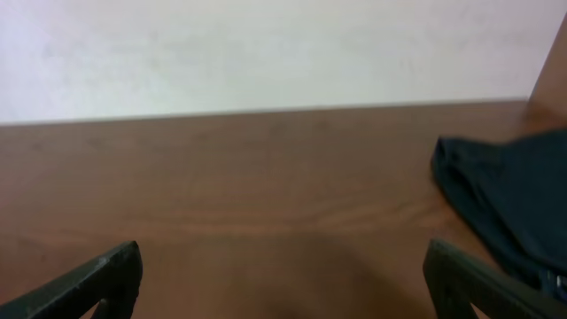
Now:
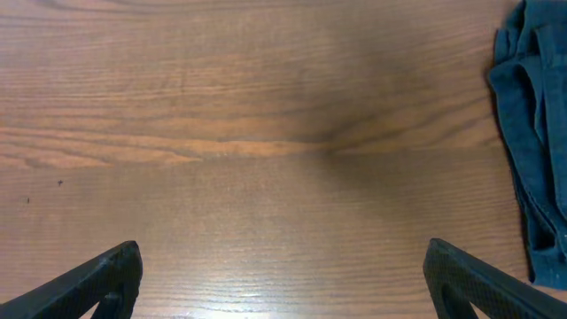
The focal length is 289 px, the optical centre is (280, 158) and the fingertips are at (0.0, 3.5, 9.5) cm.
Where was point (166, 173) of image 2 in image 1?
[173, 246]
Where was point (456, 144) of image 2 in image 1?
[421, 226]
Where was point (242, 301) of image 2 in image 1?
out of view
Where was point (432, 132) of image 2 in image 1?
[399, 218]
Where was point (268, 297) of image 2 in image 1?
out of view
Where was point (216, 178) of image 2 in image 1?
[211, 252]
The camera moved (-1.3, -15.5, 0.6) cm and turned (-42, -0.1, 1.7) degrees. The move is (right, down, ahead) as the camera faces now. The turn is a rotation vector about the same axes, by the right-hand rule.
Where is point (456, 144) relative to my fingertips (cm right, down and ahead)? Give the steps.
Match in image 1: (421, 226)
Lens distortion: small
With the camera's turn undone = (421, 226) rotated by (42, 0.1, -1.7) degrees = (437, -6)
Disparity in y = -6 - 144 = -150 px
Pixels from centre = -6 - 158 = -164 px
Depth = (focal length * move down - pixels from centre * move ahead) / disparity = (289 * (-15.5) - (-164) * 0.6) / (-150) = (-4479.5 - (-98.4)) / (-150) = -4381.1 / (-150) = 29.2 cm
Right of the camera: about 18.0 cm
Down from the camera: about -1.4 cm
Offset = (right, down, depth) - fingertips = (18.0, -1.4, 29.2) - (0.0, 3.5, 9.5) = (18.0, -4.9, 19.7) cm
Between the fingers? no
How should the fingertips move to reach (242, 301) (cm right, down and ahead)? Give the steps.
Match in image 1: out of view, so can't triangulate
Depth: about 26.7 cm
Right of the camera: about -3.6 cm
Down from the camera: about 13.4 cm
Offset = (right, down, depth) - fingertips = (-3.6, 13.4, 26.7) - (0.0, 3.5, 9.5) = (-3.6, 9.9, 17.2) cm
Between the fingers? no
